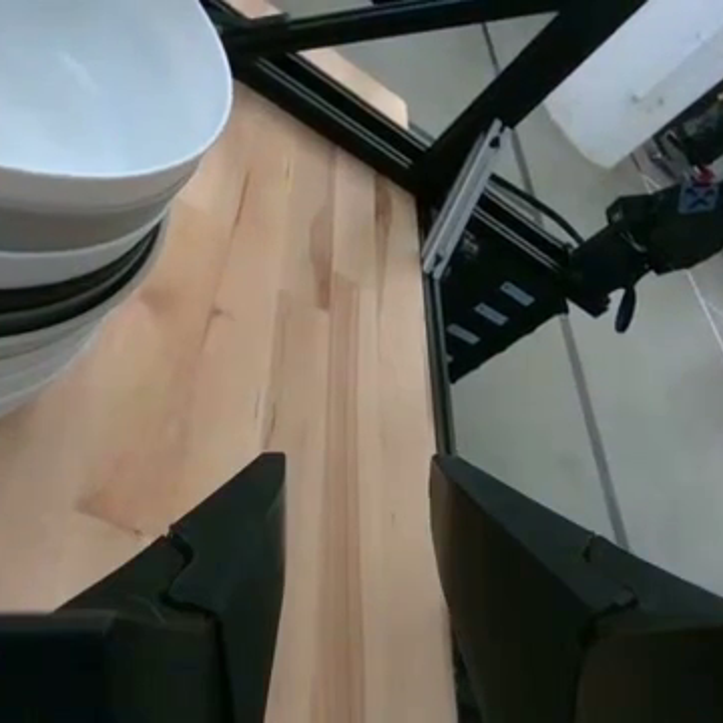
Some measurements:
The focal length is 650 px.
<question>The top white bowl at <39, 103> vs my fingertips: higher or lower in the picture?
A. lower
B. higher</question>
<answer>B</answer>
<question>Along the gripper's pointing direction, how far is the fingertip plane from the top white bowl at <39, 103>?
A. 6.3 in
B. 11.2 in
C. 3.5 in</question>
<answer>A</answer>
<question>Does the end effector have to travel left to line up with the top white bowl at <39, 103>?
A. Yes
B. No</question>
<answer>A</answer>
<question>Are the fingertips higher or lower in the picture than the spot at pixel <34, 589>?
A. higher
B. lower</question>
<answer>A</answer>
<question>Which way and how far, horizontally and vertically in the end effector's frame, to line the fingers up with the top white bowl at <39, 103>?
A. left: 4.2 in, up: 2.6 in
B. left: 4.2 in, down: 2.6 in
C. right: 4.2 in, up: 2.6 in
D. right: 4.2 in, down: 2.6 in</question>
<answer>A</answer>
